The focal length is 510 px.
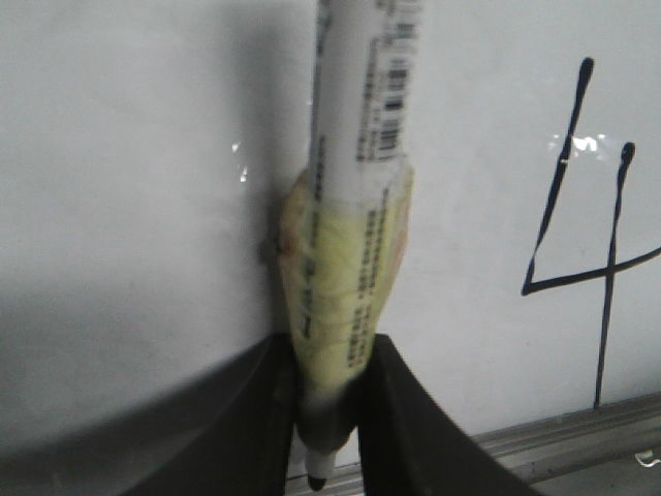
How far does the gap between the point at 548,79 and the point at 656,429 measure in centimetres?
13.6

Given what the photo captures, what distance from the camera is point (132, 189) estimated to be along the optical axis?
0.329ft

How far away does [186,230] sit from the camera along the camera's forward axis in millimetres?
106

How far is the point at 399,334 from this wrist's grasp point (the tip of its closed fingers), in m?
0.03

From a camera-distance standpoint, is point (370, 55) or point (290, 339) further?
point (290, 339)

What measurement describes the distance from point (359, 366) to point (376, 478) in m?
0.02

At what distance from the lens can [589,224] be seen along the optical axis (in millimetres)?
144

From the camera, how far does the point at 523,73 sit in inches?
4.76

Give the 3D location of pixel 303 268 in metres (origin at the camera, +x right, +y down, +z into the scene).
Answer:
(-0.005, 0.008, 0.094)

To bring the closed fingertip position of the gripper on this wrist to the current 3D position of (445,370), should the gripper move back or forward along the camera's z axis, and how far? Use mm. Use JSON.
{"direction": "forward", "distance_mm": 27}

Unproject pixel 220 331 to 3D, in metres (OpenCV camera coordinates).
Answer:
(-0.025, 0.024, 0.116)

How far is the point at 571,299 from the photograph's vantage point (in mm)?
151

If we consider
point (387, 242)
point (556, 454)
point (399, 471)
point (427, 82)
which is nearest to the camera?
point (399, 471)

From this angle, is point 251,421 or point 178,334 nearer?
point 251,421

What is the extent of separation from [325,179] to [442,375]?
0.08m

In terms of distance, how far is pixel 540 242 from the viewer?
14.0cm

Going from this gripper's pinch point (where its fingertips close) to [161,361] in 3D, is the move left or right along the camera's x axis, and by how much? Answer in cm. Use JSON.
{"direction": "left", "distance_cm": 3.7}

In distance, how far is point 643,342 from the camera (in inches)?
6.63

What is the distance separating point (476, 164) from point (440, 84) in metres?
0.02

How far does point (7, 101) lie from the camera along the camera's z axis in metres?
0.09

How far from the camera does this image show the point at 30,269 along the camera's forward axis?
0.10 m

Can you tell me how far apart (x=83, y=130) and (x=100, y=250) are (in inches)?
0.94

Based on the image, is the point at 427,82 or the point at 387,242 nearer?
the point at 387,242

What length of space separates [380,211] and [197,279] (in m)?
0.05

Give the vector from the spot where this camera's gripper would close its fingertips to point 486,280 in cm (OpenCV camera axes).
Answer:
(4.3, -1.9, 2.2)

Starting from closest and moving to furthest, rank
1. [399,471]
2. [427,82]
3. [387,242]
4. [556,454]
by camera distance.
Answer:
[399,471]
[387,242]
[427,82]
[556,454]

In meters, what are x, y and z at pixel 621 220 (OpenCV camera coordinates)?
(0.083, -0.002, 0.148)
